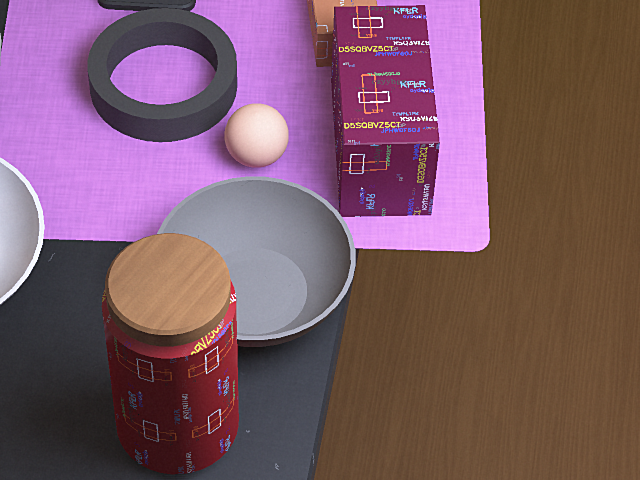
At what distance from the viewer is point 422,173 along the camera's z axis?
1208 mm

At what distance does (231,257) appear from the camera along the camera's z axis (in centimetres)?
121.5

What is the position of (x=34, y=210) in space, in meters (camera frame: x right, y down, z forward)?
(-0.181, -0.019, 1.199)

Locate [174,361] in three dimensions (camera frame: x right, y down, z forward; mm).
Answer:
(-79, 66, 1020)

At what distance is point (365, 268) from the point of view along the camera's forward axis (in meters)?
2.015

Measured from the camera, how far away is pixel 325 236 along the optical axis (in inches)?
47.30

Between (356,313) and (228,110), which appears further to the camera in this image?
(356,313)

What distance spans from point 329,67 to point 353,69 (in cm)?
10.4

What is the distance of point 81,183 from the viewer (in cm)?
125.4

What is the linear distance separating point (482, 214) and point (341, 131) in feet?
0.382

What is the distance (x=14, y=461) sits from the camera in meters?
1.126

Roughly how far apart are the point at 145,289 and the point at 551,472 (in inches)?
36.76

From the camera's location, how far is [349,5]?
1.308m

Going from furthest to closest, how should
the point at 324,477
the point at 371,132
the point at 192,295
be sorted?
1. the point at 324,477
2. the point at 371,132
3. the point at 192,295

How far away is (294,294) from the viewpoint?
3.933 feet

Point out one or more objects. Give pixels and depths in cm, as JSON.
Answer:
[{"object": "box", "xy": [384, 111], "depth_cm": 119.7}]

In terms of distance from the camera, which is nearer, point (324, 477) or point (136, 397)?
point (136, 397)
